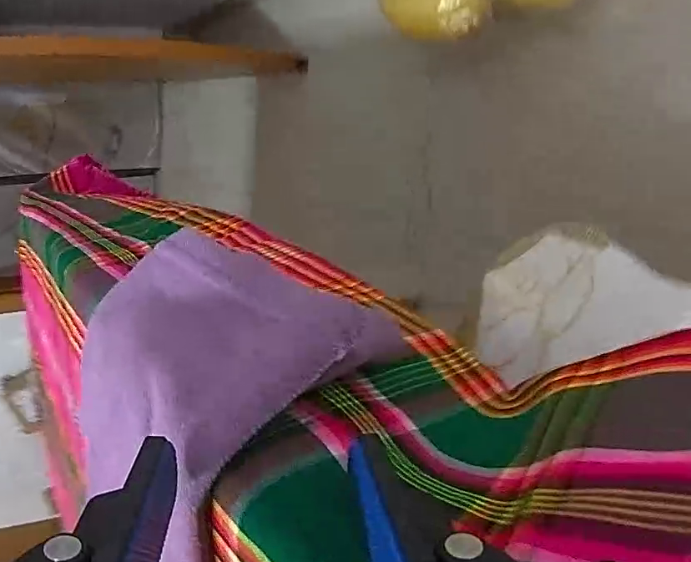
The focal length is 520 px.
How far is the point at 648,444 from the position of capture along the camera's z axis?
114 mm

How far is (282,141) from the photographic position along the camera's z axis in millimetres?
1304

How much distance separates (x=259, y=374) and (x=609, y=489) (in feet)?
0.340

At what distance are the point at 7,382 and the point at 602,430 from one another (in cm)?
195.8

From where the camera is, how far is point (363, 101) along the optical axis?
3.432ft

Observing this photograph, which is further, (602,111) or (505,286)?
(602,111)

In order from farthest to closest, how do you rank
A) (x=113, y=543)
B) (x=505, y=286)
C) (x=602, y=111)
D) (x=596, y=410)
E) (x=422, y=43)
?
(x=422, y=43) → (x=602, y=111) → (x=505, y=286) → (x=596, y=410) → (x=113, y=543)

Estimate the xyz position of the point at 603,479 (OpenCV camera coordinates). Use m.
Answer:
(0.068, 0.048, 0.112)

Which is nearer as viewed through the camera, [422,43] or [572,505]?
[572,505]

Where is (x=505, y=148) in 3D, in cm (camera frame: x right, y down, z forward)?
(26.8, -21.8, 79.8)

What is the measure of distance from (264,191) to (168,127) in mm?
800

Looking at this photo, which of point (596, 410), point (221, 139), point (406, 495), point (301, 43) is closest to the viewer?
point (406, 495)

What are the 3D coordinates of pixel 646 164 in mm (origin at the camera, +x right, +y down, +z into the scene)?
(423, -163, 609)

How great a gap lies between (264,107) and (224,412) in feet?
4.383

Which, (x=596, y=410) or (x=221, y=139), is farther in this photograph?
(x=221, y=139)

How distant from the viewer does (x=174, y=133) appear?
187.9 cm

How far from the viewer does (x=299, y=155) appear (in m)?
1.254

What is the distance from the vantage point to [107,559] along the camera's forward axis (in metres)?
0.070

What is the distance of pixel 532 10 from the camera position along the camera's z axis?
69.7cm

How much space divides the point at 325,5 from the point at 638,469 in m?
1.203

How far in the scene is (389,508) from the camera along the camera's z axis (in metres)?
0.094

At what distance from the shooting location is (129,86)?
190.9 centimetres

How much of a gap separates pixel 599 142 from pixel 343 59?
24.50 inches
